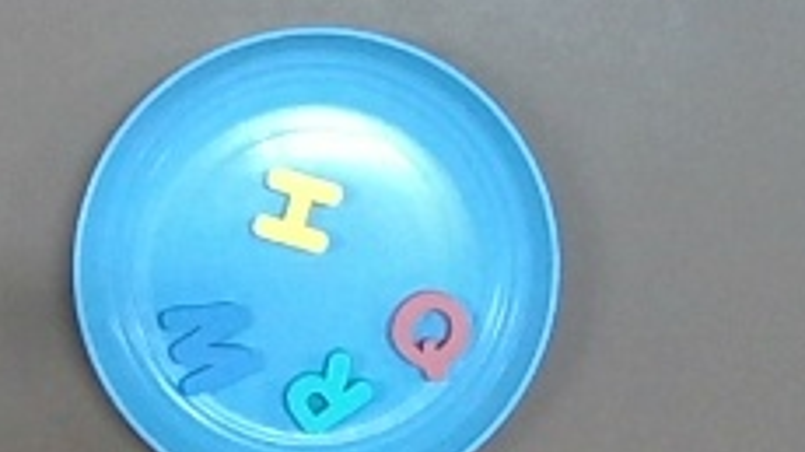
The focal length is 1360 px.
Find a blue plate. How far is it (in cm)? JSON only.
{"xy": [320, 229], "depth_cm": 56.6}
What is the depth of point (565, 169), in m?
0.57
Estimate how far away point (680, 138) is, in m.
0.56
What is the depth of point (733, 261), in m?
0.57
